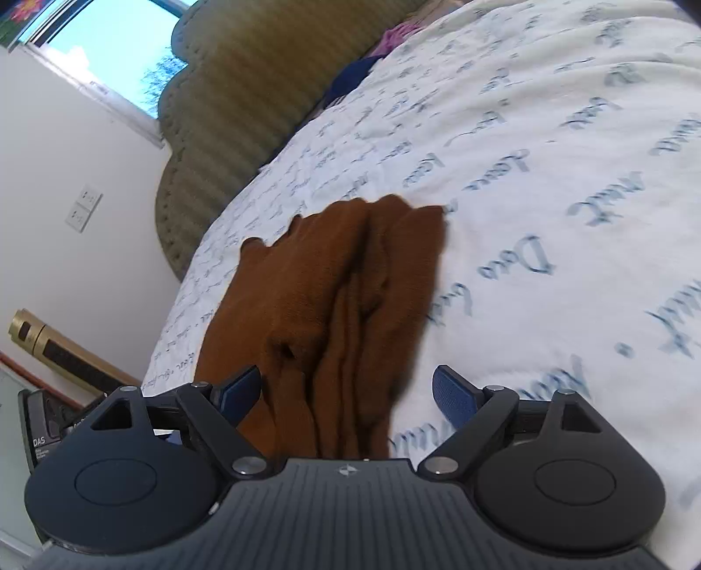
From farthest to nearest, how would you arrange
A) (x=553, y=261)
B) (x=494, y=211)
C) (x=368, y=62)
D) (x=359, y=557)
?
(x=368, y=62)
(x=494, y=211)
(x=553, y=261)
(x=359, y=557)

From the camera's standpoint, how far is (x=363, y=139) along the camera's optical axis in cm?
37.9

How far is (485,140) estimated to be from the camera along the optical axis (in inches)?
7.80

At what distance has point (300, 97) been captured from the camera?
3.898 feet

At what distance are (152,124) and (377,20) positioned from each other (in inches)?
48.12

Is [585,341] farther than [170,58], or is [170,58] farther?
[170,58]

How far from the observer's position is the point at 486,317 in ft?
0.45

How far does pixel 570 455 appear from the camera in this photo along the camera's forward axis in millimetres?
51

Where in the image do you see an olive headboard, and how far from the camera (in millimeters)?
[228, 101], 1052 millimeters

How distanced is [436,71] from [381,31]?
1.42 metres

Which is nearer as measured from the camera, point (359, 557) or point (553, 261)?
point (359, 557)

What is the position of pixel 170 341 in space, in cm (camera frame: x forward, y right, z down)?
(53.9, -32.6, 8.9)

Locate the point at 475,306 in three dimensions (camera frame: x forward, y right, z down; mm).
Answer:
(146, 61, 6)

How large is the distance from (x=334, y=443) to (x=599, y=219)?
0.16 metres

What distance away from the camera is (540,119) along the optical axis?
0.536 ft

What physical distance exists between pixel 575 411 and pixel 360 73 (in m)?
1.07

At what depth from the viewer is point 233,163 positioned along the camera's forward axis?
1.12 m

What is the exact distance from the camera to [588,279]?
0.11 metres
